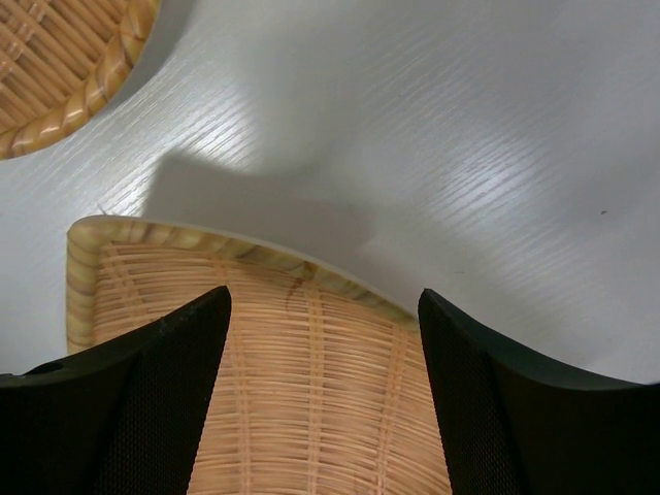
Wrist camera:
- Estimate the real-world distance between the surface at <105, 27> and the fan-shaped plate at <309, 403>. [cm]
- My estimate is 18.0 cm.
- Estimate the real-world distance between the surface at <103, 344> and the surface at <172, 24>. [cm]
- My estimate is 11.0 cm.
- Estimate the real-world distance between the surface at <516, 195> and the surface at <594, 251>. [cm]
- My estimate is 5.1 cm.
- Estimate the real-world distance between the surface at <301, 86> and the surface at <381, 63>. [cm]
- My estimate is 3.0 cm.
